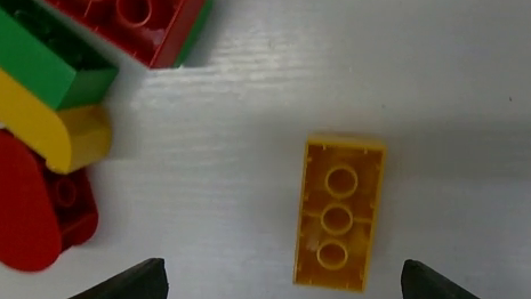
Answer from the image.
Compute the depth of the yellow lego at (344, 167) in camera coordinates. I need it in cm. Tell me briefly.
About 17.8 cm from the camera.
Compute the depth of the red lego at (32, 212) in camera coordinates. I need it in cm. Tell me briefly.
About 18.9 cm from the camera.
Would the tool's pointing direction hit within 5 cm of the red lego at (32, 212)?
No.
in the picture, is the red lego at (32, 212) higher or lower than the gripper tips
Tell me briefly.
The red lego at (32, 212) is higher in the picture.
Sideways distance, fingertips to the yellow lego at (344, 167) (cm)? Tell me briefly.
For the yellow lego at (344, 167): 2.3 cm right.
